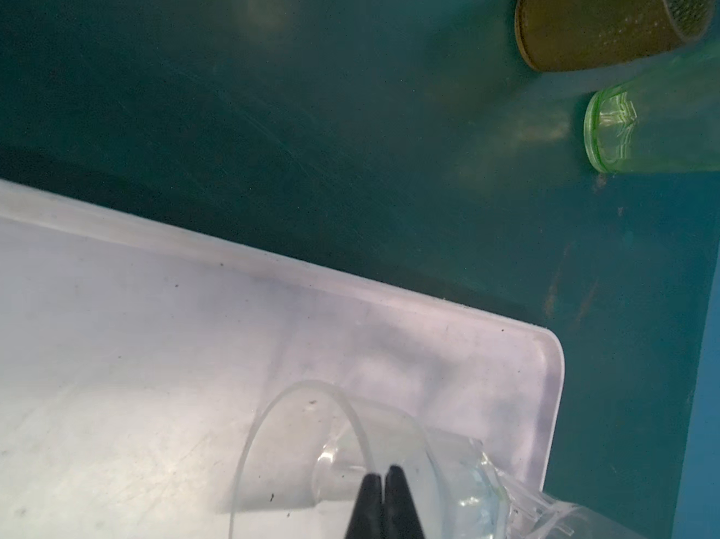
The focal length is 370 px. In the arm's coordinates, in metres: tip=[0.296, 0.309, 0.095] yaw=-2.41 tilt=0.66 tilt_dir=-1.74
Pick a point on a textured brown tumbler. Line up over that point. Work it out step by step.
Textured brown tumbler: at (584, 24)
Spot straight below the gripper: (276, 390)
Error right in the image ≈ 0.156 m
Error up in the image ≈ 0.168 m
Image right, in the arm's axes = (cos(yaw), sin(yaw)) = (cos(-2.41), sin(-2.41)) = (-0.744, -0.668)
Image up, in the arm's axes = (-sin(yaw), cos(yaw)) = (0.668, -0.744)
Move = error right × image right + error up × image up = 0.156 × (-0.744, -0.668) + 0.168 × (0.668, -0.744) = (-0.004, -0.229) m
New position = tip + move = (0.296, 0.309) + (-0.004, -0.229) = (0.292, 0.080) m
Distance to move = √((-0.004)² + (-0.229)²) = 0.229 m
Lined up already (within 0.02 m)? 0.229 ≥ 0.02, so no
